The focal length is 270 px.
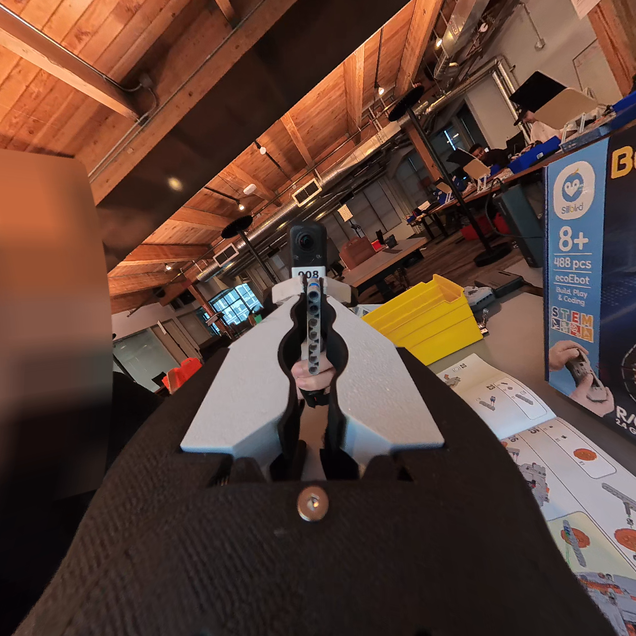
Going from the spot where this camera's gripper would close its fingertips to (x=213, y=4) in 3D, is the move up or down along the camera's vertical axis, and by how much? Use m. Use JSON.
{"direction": "up", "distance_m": 2.783}

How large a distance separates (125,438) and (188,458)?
0.36m

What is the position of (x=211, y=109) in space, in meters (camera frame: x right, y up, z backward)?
(-1.044, 2.047, -2.624)

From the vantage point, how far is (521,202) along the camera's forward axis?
1.826 ft

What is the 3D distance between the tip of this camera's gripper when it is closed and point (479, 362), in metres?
0.38

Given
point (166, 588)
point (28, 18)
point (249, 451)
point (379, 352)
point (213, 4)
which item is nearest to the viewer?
point (166, 588)

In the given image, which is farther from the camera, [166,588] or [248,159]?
[248,159]

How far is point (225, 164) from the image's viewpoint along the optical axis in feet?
9.16

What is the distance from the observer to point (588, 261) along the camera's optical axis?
21.8cm

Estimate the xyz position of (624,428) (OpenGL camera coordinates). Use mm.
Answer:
(243, -88, -212)

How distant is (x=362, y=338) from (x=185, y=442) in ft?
0.21

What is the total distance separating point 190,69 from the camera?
2.54 meters

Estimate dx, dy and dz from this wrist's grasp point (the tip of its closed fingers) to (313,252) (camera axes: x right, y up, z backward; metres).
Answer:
(-0.004, 0.061, -0.151)

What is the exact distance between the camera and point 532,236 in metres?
0.57

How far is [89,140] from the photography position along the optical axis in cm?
282.4

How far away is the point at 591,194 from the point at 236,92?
3.28 m

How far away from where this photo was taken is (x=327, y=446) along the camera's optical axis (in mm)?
441

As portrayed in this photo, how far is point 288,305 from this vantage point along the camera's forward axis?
0.390 ft

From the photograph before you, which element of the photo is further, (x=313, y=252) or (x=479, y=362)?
(x=479, y=362)

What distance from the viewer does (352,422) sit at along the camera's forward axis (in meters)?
0.07

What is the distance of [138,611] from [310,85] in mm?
3284

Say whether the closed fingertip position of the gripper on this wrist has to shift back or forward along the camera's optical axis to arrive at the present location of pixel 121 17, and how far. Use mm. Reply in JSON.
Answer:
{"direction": "forward", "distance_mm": 1947}

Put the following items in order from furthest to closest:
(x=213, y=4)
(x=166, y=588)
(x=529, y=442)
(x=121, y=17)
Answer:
(x=213, y=4), (x=121, y=17), (x=529, y=442), (x=166, y=588)

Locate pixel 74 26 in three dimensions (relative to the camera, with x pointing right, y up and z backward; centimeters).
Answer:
(-181.1, 216.8, -198.4)

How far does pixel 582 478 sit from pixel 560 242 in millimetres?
201

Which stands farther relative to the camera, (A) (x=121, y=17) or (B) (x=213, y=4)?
(B) (x=213, y=4)

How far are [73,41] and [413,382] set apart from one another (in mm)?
3489
